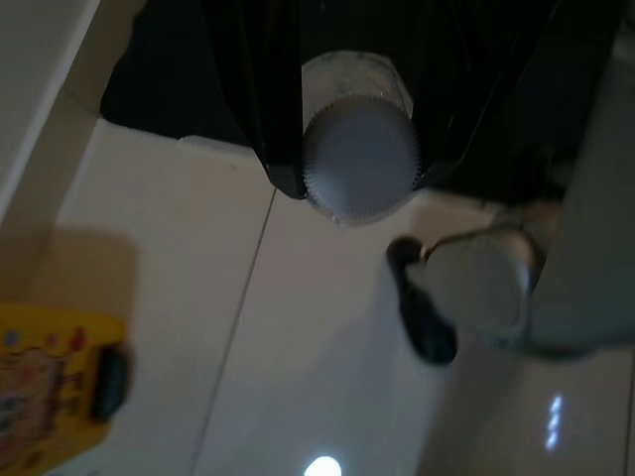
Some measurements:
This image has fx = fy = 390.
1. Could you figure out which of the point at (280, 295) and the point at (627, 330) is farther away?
the point at (280, 295)
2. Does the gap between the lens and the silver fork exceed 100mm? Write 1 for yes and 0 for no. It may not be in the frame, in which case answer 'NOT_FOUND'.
NOT_FOUND
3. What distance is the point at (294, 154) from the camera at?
around 79mm
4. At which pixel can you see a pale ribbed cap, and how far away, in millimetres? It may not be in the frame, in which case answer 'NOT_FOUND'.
(363, 158), 86mm
